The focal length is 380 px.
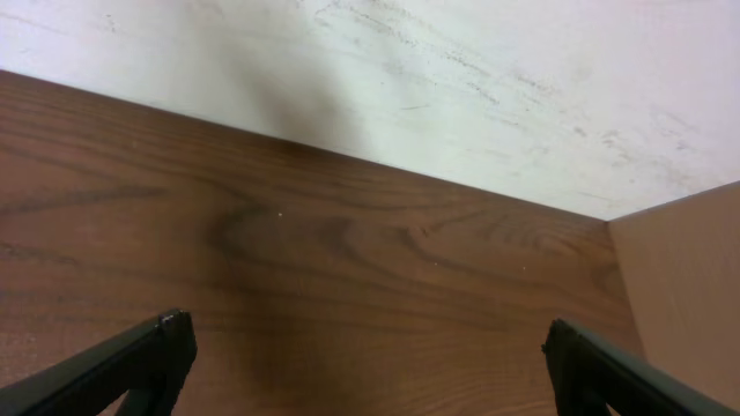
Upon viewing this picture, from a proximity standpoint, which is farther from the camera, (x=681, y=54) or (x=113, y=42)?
(x=681, y=54)

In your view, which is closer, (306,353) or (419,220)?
(306,353)

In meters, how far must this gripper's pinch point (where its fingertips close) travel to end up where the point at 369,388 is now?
0.227

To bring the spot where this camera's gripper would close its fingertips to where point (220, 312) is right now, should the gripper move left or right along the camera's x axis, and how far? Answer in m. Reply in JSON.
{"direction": "left", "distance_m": 0.102}

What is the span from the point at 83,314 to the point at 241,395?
0.108 metres

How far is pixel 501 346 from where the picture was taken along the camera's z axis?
378 millimetres

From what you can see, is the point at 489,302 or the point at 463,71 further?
the point at 489,302

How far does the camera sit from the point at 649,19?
0.746ft

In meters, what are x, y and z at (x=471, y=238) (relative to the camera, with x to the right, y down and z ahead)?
(0.115, 0.035, 0.412)

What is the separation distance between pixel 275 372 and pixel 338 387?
50 mm

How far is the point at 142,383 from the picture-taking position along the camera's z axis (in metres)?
0.076

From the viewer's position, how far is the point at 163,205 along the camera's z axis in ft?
0.875

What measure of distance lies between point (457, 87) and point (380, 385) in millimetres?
240

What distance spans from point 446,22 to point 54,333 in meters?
0.293

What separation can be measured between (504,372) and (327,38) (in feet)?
1.120

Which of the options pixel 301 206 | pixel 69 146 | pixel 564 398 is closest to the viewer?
pixel 564 398

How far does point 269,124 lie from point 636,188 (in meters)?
0.443

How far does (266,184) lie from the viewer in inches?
12.34

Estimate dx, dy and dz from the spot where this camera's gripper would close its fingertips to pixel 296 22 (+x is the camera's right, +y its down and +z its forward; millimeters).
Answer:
(-41, -144, 126)

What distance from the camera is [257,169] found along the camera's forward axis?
12.37 inches

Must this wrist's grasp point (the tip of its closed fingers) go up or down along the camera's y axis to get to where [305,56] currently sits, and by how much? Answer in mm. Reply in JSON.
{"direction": "up", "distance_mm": 134}

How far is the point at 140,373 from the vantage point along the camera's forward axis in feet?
0.245

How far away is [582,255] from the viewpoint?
1.668 ft

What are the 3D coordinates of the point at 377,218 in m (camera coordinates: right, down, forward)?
(0.010, 0.012, 0.358)

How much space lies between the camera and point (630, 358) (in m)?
0.072

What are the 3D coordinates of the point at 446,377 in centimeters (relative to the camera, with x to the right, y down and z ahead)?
(7.2, 15.3, 33.3)

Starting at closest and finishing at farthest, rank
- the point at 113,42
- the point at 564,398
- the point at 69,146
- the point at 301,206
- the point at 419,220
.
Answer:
the point at 564,398 → the point at 113,42 → the point at 69,146 → the point at 301,206 → the point at 419,220
